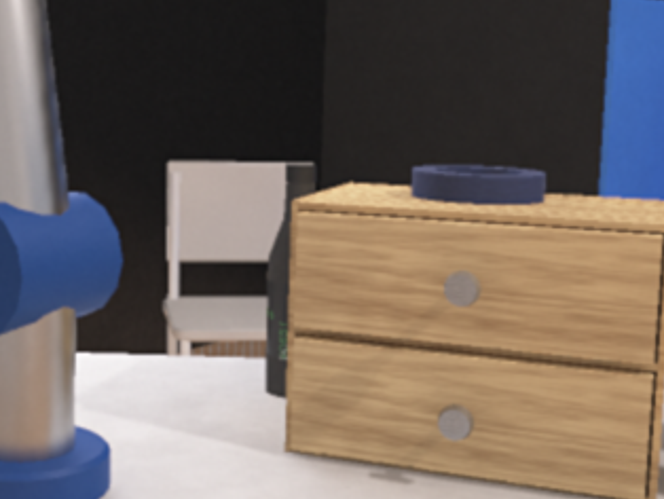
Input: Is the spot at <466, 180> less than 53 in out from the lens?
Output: Yes.
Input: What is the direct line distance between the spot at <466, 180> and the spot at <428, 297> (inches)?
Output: 4.5 in.
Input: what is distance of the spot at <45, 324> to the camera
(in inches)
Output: 30.4 in.
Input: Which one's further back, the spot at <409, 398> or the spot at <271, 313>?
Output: The spot at <271, 313>.
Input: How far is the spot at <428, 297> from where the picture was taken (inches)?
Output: 34.5 in.
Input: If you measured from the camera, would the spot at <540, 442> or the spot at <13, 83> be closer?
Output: The spot at <13, 83>.
